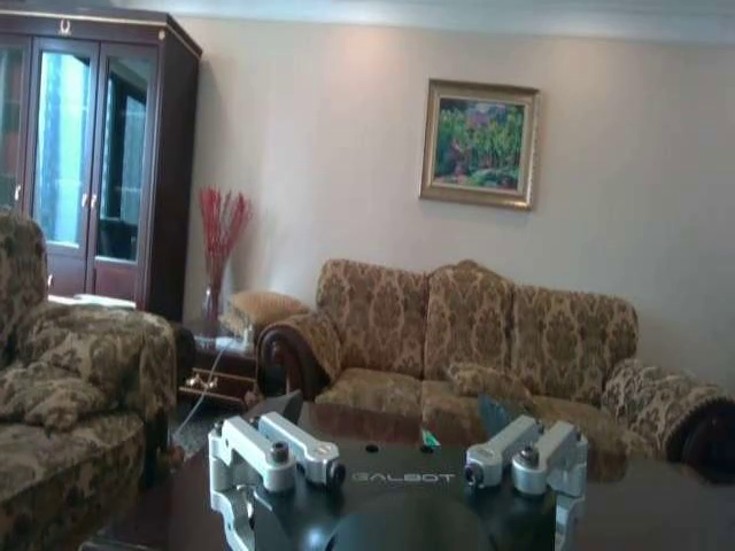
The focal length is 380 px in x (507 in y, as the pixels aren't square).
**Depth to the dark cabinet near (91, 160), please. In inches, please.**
approx. 101.0 in

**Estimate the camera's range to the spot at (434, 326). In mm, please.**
approx. 2381 mm

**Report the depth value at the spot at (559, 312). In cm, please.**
approx. 230.0 cm

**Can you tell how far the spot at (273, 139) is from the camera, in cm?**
approx. 283.3 cm

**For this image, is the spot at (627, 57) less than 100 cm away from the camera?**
no

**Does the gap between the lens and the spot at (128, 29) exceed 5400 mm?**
no

